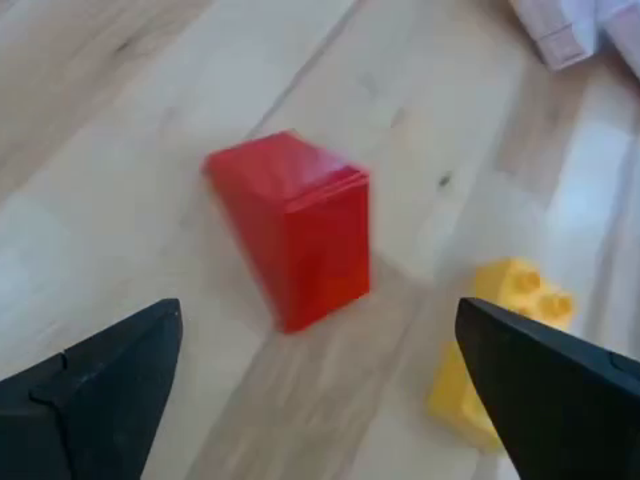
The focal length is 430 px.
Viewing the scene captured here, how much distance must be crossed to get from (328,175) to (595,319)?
156 mm

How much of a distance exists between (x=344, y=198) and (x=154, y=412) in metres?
0.075

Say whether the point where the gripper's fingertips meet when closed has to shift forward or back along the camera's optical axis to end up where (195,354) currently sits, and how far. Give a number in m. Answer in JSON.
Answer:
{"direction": "forward", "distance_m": 0.019}

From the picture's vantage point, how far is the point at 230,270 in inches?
5.56

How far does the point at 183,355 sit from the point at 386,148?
0.115 metres

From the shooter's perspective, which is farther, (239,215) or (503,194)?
(503,194)

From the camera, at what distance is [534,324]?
0.301 feet

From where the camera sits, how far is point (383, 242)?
0.170 meters

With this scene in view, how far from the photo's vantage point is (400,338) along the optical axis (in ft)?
0.527

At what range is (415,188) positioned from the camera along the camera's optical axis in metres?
0.184

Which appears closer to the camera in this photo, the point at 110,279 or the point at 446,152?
the point at 110,279

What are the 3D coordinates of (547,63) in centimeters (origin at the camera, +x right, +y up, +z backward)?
(12.5, 9.7, -24.7)

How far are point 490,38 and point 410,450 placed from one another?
0.206 meters

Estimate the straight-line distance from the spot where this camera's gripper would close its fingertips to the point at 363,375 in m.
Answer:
0.050

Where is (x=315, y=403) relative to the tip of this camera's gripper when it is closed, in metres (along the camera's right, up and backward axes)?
(-0.003, -0.033, -0.031)

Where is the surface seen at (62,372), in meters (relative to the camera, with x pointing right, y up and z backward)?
(-0.040, -0.021, -0.063)

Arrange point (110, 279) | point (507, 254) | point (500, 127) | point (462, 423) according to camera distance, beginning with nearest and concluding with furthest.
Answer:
point (110, 279) < point (462, 423) < point (507, 254) < point (500, 127)

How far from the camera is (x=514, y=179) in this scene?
21.0 cm

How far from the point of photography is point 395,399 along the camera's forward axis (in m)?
0.153

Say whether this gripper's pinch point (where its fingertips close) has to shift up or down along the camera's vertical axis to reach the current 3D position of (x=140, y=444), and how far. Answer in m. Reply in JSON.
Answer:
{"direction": "down", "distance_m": 0.020}

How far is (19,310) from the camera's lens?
11.3 centimetres

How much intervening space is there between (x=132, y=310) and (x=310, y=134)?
93 millimetres

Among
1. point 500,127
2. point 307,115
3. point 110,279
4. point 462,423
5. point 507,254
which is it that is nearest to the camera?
point 110,279

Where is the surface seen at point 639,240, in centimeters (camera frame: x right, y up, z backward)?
(16.6, 0.0, -23.6)

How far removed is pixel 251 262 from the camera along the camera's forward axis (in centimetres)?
14.2

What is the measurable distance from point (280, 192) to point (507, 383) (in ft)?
0.237

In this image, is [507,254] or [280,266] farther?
[507,254]
